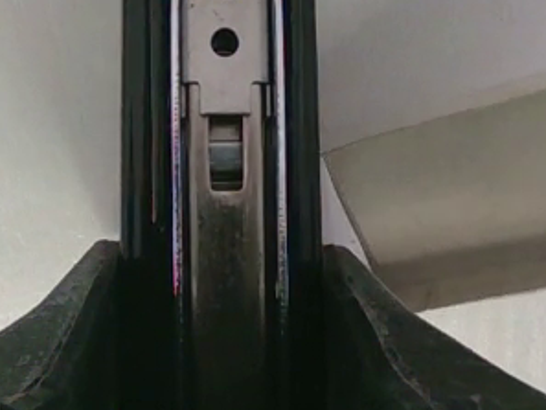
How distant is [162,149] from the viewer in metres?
0.116

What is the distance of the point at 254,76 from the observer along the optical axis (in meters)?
0.116

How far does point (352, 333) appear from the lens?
0.102 meters

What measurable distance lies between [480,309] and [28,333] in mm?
105

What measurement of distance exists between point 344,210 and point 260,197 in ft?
0.136

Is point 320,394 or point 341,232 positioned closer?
point 320,394

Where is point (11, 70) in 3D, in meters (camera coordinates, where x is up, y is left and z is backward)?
(0.024, 0.047, -0.140)

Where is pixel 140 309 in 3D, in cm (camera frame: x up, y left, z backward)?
(-1.6, 2.0, -12.0)

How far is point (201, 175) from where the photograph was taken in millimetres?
117

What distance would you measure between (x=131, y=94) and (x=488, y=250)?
0.269ft

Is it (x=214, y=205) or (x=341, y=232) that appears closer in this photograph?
(x=214, y=205)

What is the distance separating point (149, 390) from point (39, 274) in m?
0.050

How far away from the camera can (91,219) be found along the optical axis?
15.3 cm

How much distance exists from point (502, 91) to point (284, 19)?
53mm

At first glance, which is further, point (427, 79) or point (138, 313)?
point (427, 79)

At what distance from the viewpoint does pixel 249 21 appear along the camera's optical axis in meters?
0.116

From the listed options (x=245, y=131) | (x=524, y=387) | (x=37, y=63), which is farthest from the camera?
(x=37, y=63)

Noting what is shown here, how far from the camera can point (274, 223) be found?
118 millimetres

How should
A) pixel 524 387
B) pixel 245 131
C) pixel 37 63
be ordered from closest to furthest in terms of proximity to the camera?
pixel 524 387 < pixel 245 131 < pixel 37 63

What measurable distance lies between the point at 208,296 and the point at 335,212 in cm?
4.5

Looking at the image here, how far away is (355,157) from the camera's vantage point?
152 millimetres

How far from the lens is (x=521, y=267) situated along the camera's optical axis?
0.163 meters

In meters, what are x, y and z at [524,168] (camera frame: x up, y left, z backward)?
(0.007, -0.049, -0.155)
